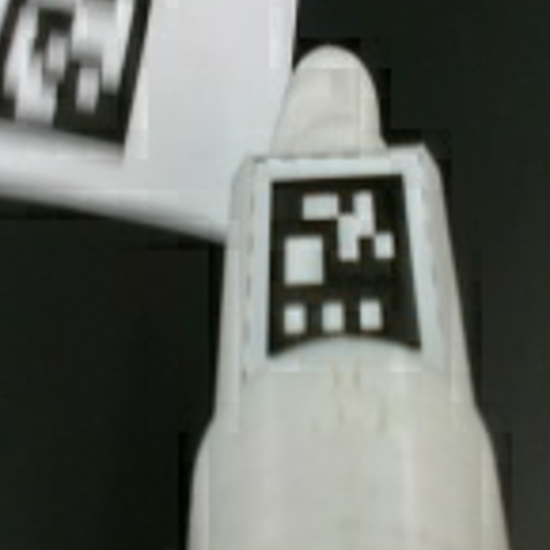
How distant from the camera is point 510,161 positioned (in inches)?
7.74

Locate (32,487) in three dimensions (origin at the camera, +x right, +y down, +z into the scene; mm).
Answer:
(-63, 31, 159)

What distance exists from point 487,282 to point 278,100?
75 mm

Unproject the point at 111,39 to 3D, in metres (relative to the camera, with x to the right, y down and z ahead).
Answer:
(-0.055, -0.044, 0.207)

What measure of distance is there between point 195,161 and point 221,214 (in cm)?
1.4

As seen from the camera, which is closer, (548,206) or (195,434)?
(195,434)

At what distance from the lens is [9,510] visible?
0.157m

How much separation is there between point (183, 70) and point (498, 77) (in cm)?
10.9

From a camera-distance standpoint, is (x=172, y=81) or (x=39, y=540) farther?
(x=172, y=81)

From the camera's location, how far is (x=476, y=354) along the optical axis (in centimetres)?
17.5

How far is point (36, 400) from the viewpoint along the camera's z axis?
0.167 metres

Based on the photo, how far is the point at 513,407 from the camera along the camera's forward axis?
0.170 meters

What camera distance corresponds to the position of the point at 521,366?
0.570 ft

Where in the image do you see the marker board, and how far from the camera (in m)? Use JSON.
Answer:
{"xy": [66, 20], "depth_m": 0.208}

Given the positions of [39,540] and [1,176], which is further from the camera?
[1,176]

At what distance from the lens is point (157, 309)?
6.94 inches

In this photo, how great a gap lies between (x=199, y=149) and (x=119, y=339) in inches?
1.72

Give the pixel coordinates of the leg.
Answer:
[339, 343]

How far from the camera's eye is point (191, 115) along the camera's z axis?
0.198 m
